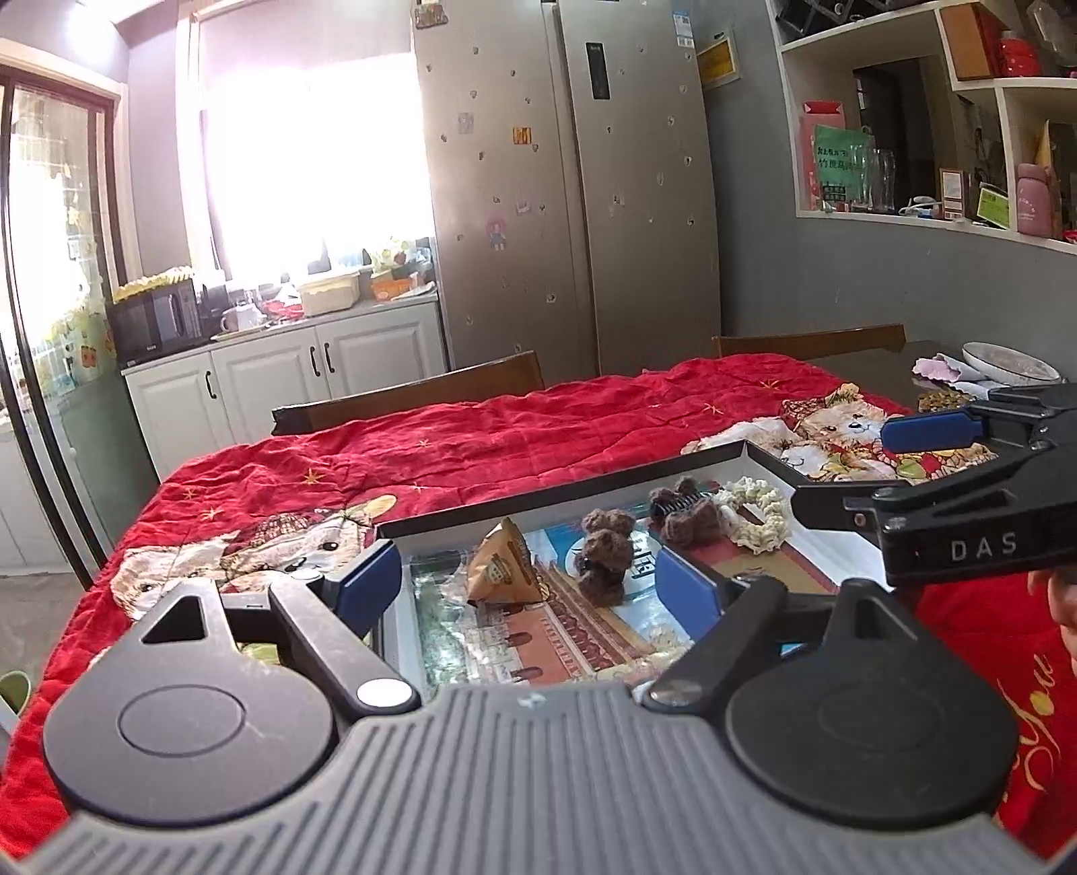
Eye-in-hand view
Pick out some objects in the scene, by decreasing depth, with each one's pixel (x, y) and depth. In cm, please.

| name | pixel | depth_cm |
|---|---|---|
| white cabinet | [379, 348] | 175.8 |
| white cabinet | [258, 376] | 168.1 |
| white cabinet | [178, 404] | 163.2 |
| black microwave | [158, 322] | 152.6 |
| gray refrigerator | [569, 161] | 133.6 |
| wooden chair | [890, 336] | 84.2 |
| wooden chair | [519, 374] | 82.9 |
| white scrunchie | [767, 536] | 32.0 |
| brown snack packet | [502, 571] | 29.9 |

